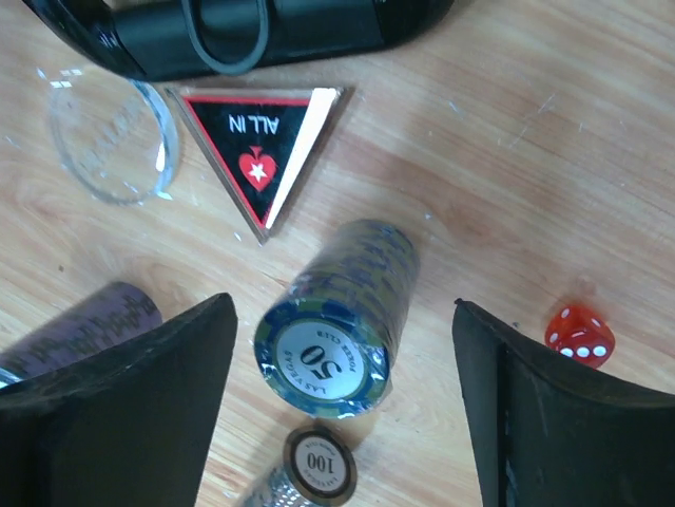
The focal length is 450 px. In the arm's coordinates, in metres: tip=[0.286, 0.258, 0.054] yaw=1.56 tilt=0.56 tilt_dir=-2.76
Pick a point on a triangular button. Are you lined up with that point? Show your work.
Triangular button: at (254, 127)
Spot straight below the gripper: (342, 305)
Error right in the image ~ -0.041 m
Error up in the image ~ 0.054 m
Image right, in the arm's axes = (cos(yaw), sin(yaw)) = (cos(1.56), sin(1.56)) = (0.011, 1.000)
Image up, in the arm's axes = (-sin(yaw), cos(yaw)) = (-1.000, 0.011)
Move = error right * image right + error up * image up = -0.041 * (0.011, 1.000) + 0.054 * (-1.000, 0.011) = (-0.054, -0.040) m
Goal = tip + move = (0.286, 0.258) + (-0.054, -0.040) = (0.232, 0.218) m
Length of the move = sqrt((-0.054)**2 + (-0.040)**2) = 0.067 m
Lined up (within 0.02 m)? 0.067 >= 0.02, so no
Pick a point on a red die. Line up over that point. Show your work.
Red die: at (580, 338)
Spot straight below the gripper: (342, 305)
Error right in the image ~ 0.080 m
Error up in the image ~ -0.016 m
Image right, in the arm's axes = (cos(yaw), sin(yaw)) = (cos(1.56), sin(1.56)) = (0.011, 1.000)
Image up, in the arm's axes = (-sin(yaw), cos(yaw)) = (-1.000, 0.011)
Move = error right * image right + error up * image up = 0.080 * (0.011, 1.000) + (-0.016) * (-1.000, 0.011) = (0.017, 0.080) m
Goal = tip + move = (0.286, 0.258) + (0.017, 0.080) = (0.303, 0.338) m
Length of the move = sqrt(0.017**2 + 0.080**2) = 0.082 m
Already lined up (within 0.02 m)? 0.082 >= 0.02, so no
